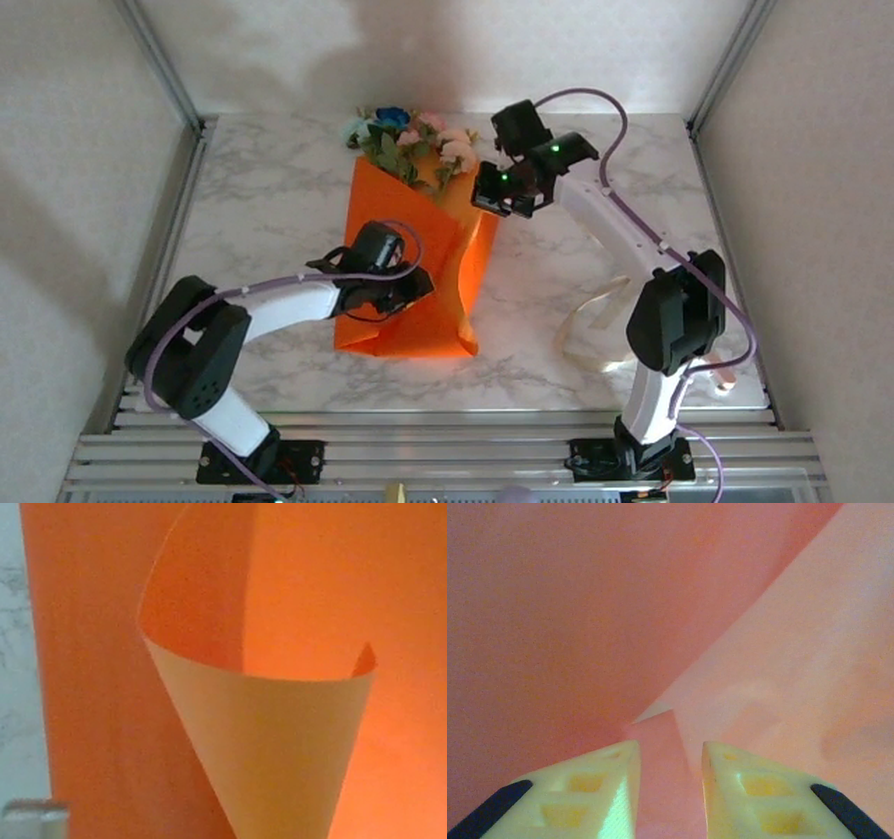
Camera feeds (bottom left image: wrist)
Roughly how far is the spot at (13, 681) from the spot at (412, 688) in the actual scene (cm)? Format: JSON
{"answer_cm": 28.1}
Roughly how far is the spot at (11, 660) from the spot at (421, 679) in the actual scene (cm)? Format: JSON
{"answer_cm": 28.4}
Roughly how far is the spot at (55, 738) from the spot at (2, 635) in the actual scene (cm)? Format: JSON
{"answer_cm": 8.8}
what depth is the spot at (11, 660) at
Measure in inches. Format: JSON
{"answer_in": 16.1}
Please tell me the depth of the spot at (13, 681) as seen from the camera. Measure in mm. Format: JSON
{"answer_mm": 410}
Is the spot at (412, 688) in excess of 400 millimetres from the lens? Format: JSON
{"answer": false}
